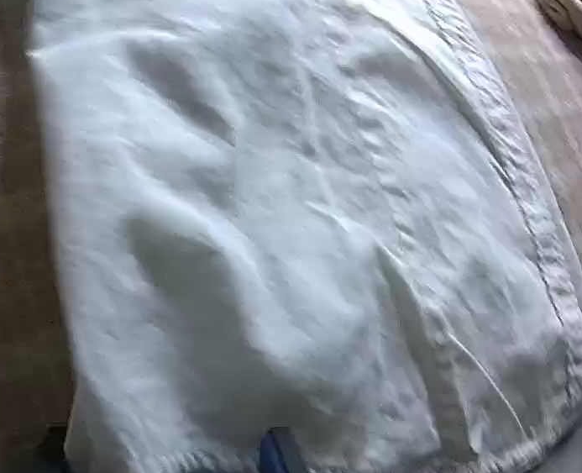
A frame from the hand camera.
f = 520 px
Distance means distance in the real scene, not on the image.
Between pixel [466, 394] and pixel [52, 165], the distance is 0.139 m.
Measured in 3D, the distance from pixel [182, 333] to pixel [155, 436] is 0.024 m.
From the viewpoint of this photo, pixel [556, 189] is 0.254 m away.
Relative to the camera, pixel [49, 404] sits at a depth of 0.115 m.
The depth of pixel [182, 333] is 0.112 m.
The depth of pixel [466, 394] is 0.156 m.
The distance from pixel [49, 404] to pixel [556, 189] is 0.259 m.
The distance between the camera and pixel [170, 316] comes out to 0.112 m.
